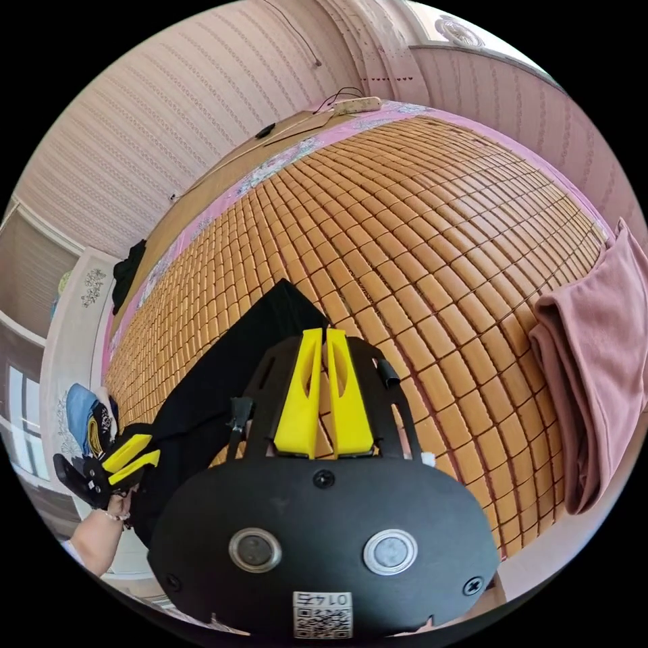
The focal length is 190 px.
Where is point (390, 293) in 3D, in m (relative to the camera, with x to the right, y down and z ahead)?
(0.068, -0.036, 0.180)

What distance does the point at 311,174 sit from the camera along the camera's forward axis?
0.312m

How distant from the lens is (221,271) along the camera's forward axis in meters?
0.313

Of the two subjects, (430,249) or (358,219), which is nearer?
(430,249)

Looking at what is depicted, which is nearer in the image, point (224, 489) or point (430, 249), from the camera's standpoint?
point (224, 489)

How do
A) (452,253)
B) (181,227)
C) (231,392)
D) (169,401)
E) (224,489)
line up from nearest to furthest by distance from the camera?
1. (224,489)
2. (452,253)
3. (231,392)
4. (169,401)
5. (181,227)

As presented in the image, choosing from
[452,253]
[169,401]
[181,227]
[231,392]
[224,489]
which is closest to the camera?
[224,489]

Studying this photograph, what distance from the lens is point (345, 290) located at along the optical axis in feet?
0.659

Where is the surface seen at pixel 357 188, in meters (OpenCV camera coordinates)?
(0.055, -0.221, 0.247)

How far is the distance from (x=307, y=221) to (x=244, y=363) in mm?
223

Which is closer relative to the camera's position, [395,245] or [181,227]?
[395,245]

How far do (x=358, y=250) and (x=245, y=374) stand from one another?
0.645 feet

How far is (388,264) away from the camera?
19.1cm

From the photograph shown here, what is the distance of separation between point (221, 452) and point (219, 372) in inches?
4.24

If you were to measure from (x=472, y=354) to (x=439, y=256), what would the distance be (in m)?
0.105

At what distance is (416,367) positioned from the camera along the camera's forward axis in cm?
15.0

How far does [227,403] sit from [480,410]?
0.266 meters

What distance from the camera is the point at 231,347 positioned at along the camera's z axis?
227mm

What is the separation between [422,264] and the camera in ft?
0.574

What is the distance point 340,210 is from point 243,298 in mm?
193

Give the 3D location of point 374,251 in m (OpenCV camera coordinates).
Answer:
(0.060, -0.090, 0.202)

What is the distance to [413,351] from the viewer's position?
0.156 meters

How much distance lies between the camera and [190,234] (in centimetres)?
48.5
